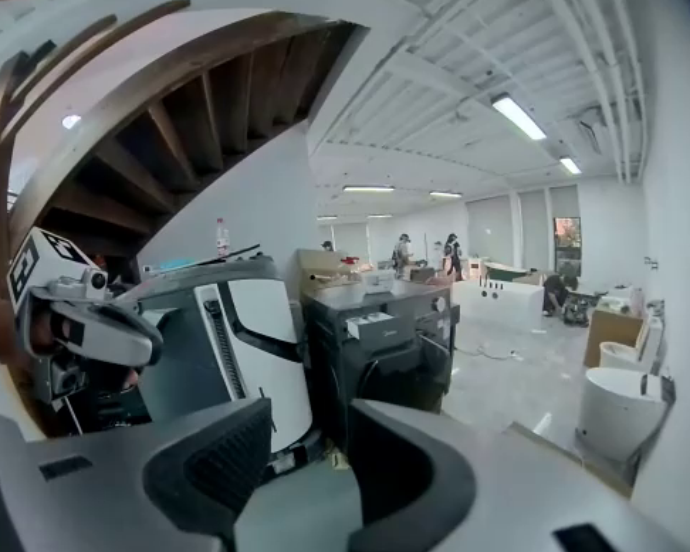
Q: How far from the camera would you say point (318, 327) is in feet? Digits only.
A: 3.2
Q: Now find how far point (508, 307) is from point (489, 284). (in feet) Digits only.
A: 1.6
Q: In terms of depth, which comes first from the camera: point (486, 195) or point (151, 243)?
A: point (151, 243)
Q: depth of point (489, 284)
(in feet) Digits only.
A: 10.8
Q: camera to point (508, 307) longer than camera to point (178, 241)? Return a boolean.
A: True
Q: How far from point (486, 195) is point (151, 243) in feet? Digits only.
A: 21.1
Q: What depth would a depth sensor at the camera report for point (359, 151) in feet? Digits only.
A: 10.5
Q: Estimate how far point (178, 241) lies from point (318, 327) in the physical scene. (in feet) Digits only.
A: 5.2
